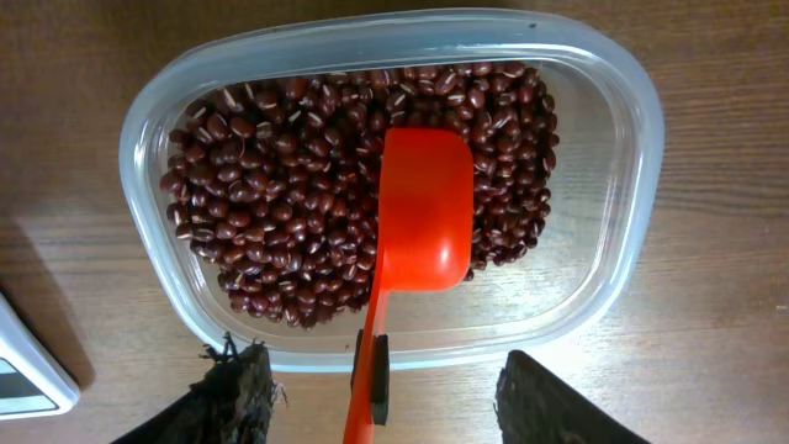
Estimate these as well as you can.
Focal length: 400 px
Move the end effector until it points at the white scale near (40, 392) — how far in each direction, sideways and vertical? 21.3 cm to the left / 12.4 cm down
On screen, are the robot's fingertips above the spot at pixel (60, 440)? yes
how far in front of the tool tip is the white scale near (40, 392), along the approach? 10.2 cm
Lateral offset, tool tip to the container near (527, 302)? 7.9 cm to the right
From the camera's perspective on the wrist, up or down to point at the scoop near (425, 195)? up
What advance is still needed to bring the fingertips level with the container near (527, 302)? 12.3 cm
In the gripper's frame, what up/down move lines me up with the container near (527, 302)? 7.0 cm down
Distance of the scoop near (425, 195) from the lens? 11.7 cm
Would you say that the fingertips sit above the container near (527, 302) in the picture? no
